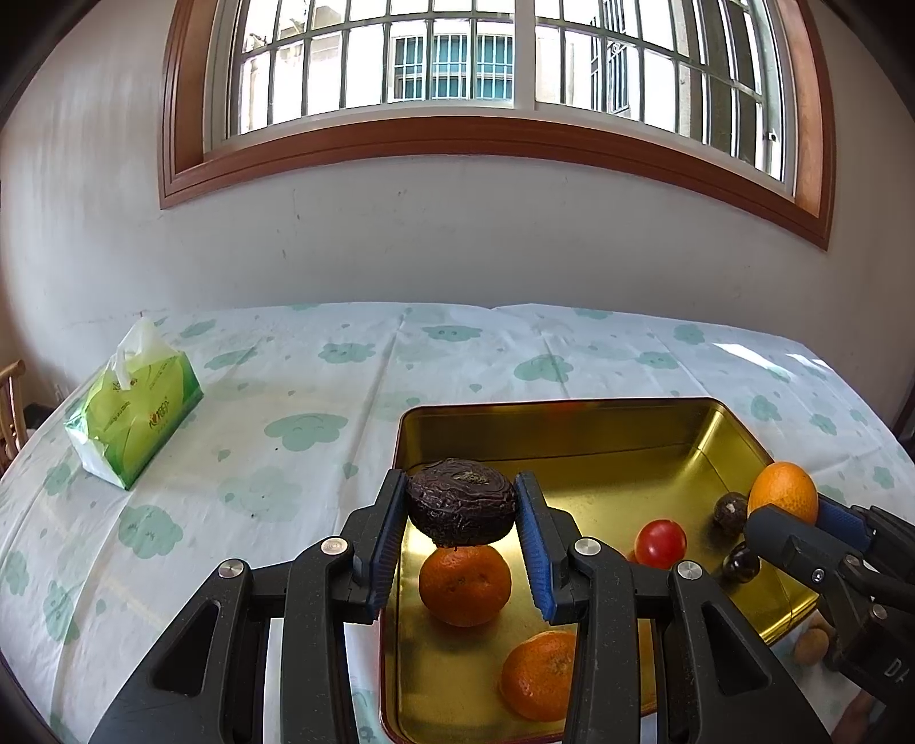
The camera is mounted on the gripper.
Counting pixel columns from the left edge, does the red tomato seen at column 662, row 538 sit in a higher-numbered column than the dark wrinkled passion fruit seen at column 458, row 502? yes
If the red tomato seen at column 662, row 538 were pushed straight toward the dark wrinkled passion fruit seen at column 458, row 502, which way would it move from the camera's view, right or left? left
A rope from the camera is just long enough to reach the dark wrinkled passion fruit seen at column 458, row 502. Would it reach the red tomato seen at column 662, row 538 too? no
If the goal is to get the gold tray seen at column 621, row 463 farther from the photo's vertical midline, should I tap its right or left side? left
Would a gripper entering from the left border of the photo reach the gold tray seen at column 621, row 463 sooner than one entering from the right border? no
